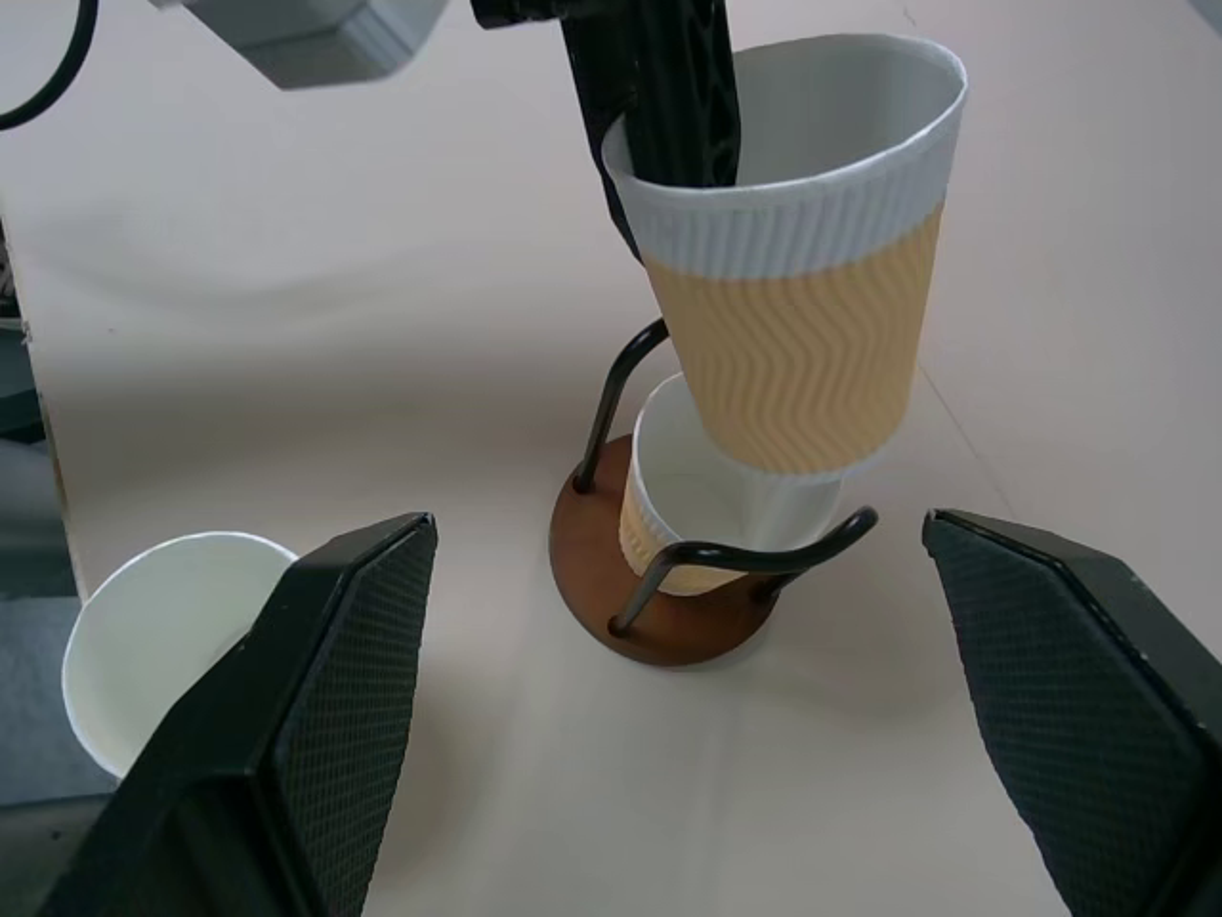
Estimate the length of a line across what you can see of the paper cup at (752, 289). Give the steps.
Actual size ≈ 10.0 cm
Opposite edges: (723, 448), (799, 41)
Size in the image = √((799 - 723)² + (448 - 41)²) = 414 px
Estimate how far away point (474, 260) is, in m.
0.382
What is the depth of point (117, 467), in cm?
32.1
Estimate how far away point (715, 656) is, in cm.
31.8
